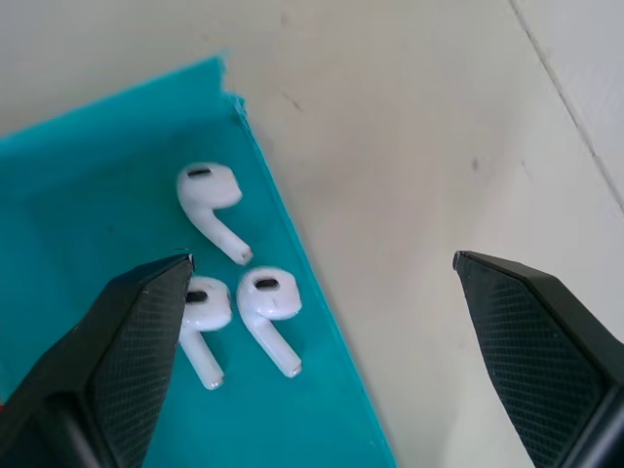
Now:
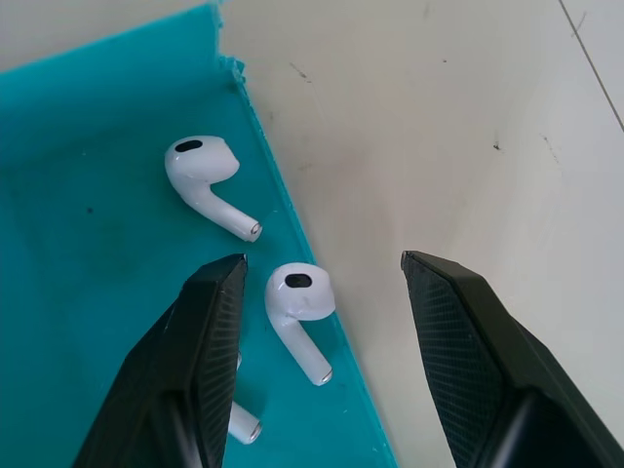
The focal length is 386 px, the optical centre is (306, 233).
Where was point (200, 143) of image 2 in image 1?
[208, 171]
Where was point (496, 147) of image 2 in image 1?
[475, 164]
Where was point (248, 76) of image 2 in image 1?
[248, 109]
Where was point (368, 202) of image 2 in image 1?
[359, 218]
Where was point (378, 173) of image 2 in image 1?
[368, 191]
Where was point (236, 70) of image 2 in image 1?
[238, 105]
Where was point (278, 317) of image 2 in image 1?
moved
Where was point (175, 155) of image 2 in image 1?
[186, 180]
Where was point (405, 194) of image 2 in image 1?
[393, 210]
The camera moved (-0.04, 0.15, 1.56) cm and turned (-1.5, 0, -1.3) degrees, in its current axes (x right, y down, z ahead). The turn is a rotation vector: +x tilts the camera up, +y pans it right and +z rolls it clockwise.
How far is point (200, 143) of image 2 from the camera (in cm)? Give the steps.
Match in image 1: (208, 171)
Lens distortion: small
Without the rotation = (208, 171) rotated by (1.5, 0, 1.3) degrees = (209, 158)
Shift in y = 158 - 143 = 15 px
Pixels from centre = 158 - 233 = -75 px
Depth = (focal length * move down - pixels from centre * move ahead) / shift = (386 * 0.15 - (-75) * 1.56) / 15 = (57.9 - (-117)) / 15 = 174.9 / 15 = 11.7 cm
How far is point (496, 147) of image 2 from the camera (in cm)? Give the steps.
Match in image 1: (475, 164)
Lens distortion: small
Without the rotation = (475, 164) rotated by (1.5, 0, 1.3) degrees = (477, 157)
Shift in x = 477 - 496 = -19 px
Pixels from centre = 477 - 306 = 171 px
Depth = (focal length * move right - pixels from centre * move ahead) / shift = (386 * (-0.04) - 171 * 1.56) / (-19) = (-15.44 - 266.76) / (-19) = -282.2 / (-19) = 14.9 cm
